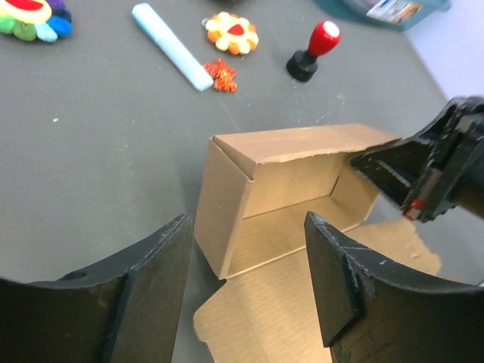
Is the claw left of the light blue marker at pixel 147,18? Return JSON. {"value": false}
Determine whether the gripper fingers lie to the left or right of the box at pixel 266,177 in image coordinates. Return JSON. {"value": "left"}
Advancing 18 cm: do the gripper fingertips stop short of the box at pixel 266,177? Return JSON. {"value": false}
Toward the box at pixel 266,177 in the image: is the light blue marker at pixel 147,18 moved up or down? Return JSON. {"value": "down"}
